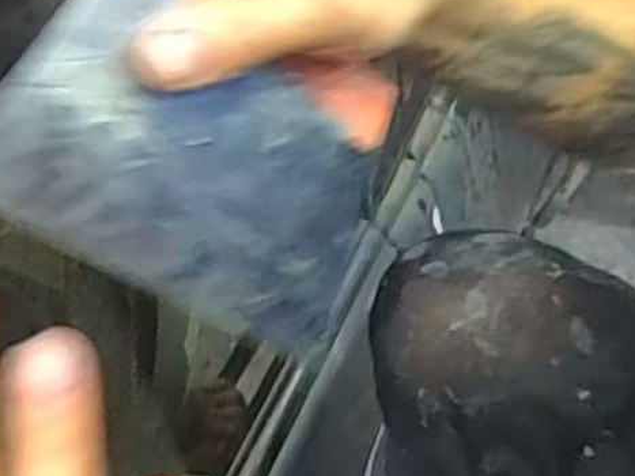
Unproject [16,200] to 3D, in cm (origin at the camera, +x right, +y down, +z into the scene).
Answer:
(-7.8, -0.9, 20.5)

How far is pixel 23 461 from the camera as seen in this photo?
6.86 inches

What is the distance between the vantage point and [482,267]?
1.362ft

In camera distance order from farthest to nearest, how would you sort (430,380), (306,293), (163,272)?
1. (430,380)
2. (306,293)
3. (163,272)

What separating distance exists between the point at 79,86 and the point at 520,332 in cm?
25.3

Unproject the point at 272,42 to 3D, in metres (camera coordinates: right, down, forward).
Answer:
(-0.013, -0.056, 0.234)

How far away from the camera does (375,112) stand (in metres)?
0.30

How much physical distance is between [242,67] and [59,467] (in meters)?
0.12

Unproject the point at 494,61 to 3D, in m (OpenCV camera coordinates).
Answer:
(0.069, -0.072, 0.344)

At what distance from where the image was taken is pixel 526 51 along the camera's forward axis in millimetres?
348

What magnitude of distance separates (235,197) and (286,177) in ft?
0.07

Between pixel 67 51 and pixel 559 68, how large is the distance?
0.761ft

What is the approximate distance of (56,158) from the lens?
0.21 metres

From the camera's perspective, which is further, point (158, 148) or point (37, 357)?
point (158, 148)

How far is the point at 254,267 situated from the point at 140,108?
0.221 feet

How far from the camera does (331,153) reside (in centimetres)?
28.6

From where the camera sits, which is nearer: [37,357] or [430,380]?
[37,357]

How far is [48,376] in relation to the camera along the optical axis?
0.569ft

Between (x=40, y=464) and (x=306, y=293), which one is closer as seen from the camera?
(x=40, y=464)

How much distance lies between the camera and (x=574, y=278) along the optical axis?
1.381ft

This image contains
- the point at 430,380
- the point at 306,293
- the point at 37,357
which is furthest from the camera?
the point at 430,380

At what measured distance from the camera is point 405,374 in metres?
0.41
